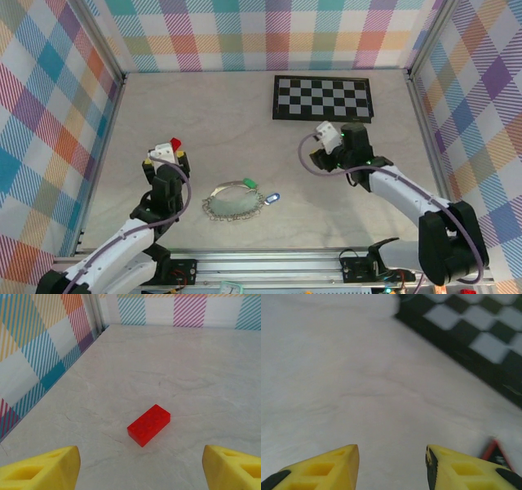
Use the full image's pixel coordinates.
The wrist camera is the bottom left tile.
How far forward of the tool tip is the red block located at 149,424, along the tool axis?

13.5 cm

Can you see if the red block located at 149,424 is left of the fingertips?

no

